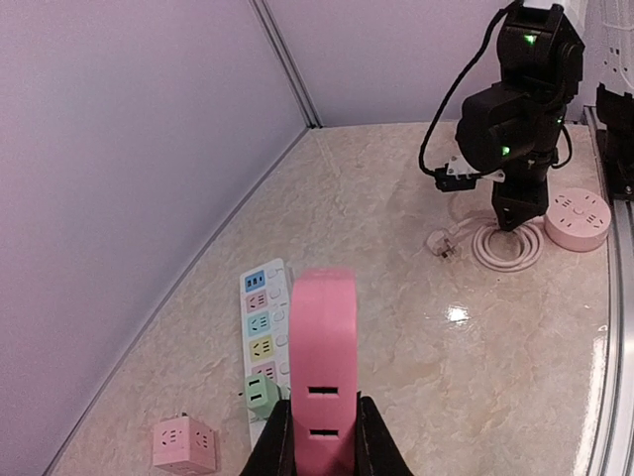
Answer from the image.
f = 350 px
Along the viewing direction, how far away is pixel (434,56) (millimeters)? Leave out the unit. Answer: 693
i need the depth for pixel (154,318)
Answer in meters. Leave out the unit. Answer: 0.611
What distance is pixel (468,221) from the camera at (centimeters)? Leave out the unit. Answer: 49.6
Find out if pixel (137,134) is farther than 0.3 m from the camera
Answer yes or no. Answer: yes
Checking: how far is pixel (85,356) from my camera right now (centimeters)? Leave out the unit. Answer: 52.5
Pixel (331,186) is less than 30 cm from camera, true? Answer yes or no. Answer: no
